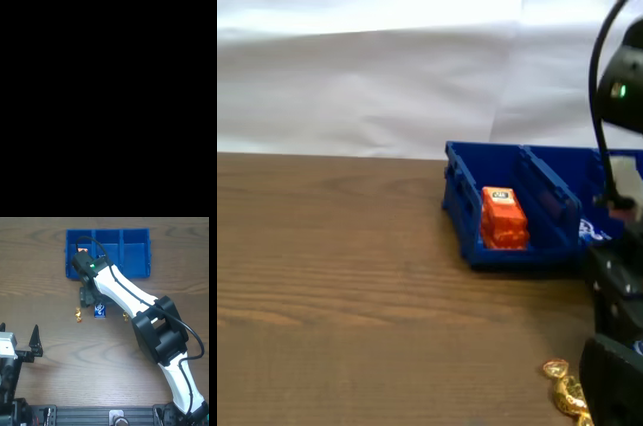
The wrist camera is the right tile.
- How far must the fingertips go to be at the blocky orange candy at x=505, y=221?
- It measures 33.4 cm.
